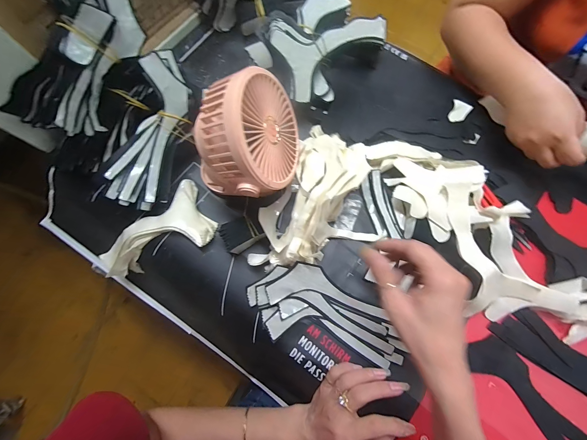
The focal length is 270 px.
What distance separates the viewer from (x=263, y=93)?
28.2cm

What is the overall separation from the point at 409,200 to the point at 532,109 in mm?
182

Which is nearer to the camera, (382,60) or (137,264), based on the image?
(137,264)

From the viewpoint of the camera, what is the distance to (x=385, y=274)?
25.1cm

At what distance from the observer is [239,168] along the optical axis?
26.3 cm

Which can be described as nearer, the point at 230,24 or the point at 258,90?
the point at 258,90

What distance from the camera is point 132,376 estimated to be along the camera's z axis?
0.91 metres

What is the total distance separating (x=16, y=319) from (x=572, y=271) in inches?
62.13

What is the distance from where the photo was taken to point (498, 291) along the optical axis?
1.108ft

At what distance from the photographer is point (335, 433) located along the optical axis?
0.28 m

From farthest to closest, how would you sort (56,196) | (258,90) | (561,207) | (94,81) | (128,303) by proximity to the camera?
(128,303) > (56,196) > (561,207) > (94,81) > (258,90)

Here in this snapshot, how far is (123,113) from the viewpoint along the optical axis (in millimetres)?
390

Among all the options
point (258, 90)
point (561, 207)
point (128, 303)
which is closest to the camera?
point (258, 90)

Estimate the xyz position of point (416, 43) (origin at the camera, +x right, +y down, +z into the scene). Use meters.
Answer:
(0.551, -0.791, 1.196)

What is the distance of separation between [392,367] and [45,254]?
127.1cm

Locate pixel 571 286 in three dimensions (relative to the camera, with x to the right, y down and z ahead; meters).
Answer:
(0.351, 0.084, 0.336)

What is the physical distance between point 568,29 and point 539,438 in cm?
53.0

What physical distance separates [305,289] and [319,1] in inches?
16.96

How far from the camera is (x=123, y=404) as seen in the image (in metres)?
0.25

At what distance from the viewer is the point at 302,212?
33.1 centimetres

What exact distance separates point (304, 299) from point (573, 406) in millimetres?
353

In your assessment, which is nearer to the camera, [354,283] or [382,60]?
[354,283]

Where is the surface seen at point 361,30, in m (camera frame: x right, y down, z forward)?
(0.100, -0.279, 0.393)
